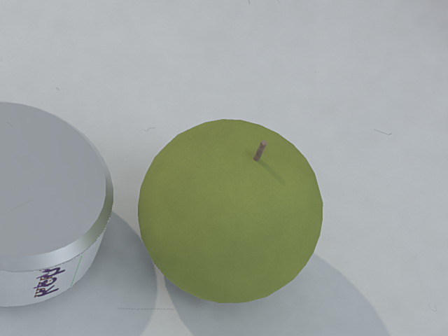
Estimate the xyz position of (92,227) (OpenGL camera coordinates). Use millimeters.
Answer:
(-52, -23, -478)

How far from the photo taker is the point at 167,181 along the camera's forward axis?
47.6 centimetres

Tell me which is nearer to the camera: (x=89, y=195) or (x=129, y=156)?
(x=89, y=195)

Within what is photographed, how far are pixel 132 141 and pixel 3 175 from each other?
9.1cm

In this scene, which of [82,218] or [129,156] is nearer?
[82,218]

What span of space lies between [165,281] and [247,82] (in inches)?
5.19

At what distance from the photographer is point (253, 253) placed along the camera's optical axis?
468 millimetres

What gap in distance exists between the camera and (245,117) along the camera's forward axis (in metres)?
0.588

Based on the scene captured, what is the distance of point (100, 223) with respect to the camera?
0.482 m

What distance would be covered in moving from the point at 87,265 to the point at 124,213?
4.4 centimetres

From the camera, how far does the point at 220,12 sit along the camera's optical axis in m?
0.629

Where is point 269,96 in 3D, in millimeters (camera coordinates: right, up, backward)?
(23, 36, -602)

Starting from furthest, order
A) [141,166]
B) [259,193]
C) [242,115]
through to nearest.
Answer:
[242,115]
[141,166]
[259,193]

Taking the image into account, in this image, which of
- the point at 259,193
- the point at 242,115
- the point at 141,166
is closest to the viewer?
the point at 259,193

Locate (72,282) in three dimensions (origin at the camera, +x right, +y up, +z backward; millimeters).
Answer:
(-62, -47, -490)

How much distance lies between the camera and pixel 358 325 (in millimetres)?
530

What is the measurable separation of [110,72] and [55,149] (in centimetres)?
9.4

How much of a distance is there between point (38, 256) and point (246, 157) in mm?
90

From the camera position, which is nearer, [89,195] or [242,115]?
[89,195]

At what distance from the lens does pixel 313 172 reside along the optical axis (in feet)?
1.630

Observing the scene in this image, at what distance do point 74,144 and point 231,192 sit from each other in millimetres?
76

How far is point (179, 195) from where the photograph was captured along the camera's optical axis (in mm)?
470

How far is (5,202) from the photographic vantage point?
473 millimetres
